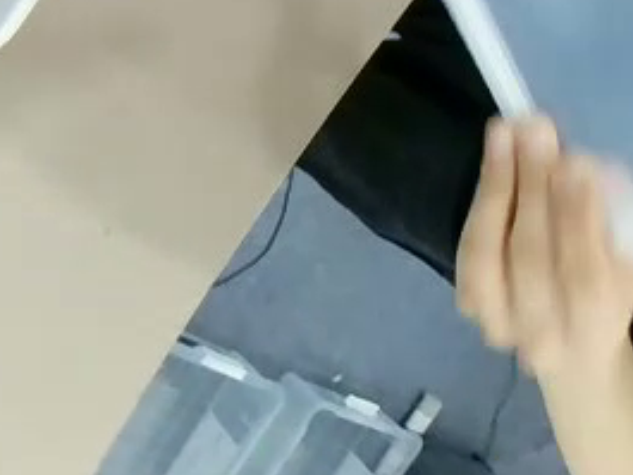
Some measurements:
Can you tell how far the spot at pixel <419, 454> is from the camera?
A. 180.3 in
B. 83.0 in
B.
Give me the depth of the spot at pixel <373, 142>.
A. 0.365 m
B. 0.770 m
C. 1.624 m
B.
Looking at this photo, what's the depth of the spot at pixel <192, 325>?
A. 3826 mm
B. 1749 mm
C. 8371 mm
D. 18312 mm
B.
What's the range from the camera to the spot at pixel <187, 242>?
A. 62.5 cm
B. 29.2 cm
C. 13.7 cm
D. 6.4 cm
A.
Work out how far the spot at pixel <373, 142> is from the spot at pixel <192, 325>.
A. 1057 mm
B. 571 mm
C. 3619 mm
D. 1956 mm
A.
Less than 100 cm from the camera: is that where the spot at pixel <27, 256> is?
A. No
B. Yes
B.
